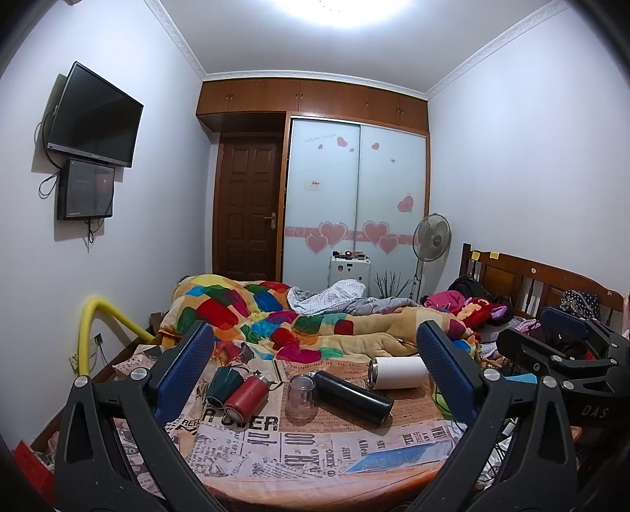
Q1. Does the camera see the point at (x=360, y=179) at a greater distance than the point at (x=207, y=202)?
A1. no

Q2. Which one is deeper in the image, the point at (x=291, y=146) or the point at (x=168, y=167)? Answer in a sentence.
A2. The more distant is the point at (x=291, y=146).

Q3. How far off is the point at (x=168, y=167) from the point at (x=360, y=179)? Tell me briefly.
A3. About 1.84 metres apart.

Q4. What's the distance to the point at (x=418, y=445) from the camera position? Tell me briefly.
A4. Maybe 0.34 metres.

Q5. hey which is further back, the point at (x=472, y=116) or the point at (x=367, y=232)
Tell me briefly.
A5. The point at (x=367, y=232), by depth.

